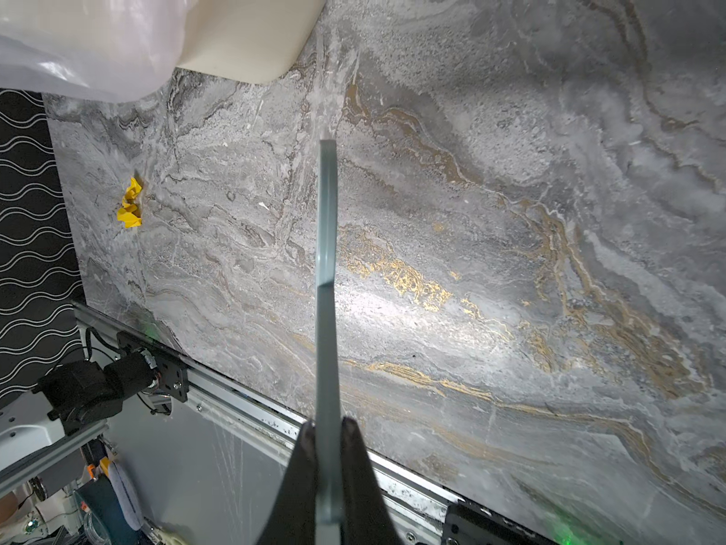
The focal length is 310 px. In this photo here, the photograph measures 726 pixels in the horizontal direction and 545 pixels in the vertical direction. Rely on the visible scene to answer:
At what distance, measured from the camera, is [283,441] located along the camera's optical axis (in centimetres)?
40.9

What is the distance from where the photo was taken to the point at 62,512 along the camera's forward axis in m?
0.934

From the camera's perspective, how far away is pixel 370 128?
260mm

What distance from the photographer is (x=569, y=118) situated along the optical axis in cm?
20.9

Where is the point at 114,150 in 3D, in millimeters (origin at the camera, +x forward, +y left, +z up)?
(419, 381, 175)

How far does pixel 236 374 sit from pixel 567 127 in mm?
439

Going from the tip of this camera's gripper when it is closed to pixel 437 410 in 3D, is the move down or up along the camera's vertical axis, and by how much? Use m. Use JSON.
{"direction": "down", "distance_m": 0.073}

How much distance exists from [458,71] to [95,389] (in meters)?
0.575

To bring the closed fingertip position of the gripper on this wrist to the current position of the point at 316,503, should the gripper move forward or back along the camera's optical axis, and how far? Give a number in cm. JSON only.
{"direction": "back", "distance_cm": 2.8}

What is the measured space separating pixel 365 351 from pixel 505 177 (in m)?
0.193

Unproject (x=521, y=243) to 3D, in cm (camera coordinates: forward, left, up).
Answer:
(23.8, -11.3, 2.0)

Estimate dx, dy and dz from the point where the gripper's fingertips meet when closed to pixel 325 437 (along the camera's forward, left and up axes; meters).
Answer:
(-0.011, -0.002, 0.007)

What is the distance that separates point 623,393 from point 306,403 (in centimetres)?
29.4

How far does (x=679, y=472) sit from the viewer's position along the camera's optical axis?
0.773ft

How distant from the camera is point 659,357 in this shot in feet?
0.733

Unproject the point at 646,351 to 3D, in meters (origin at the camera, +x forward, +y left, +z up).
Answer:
(0.225, -0.183, -0.048)

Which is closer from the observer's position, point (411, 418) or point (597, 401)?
point (597, 401)

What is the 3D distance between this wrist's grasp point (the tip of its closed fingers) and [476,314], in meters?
0.199

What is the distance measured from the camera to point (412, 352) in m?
0.296

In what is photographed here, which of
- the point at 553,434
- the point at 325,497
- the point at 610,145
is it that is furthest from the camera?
the point at 553,434

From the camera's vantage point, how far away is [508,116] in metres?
0.221

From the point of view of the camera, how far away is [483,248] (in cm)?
24.8

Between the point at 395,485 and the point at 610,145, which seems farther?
the point at 395,485

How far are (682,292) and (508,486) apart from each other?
0.195 m

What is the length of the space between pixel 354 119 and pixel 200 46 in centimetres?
12.6

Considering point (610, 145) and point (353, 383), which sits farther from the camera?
point (353, 383)

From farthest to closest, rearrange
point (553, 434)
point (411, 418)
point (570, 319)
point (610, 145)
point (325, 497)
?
point (411, 418)
point (553, 434)
point (570, 319)
point (610, 145)
point (325, 497)
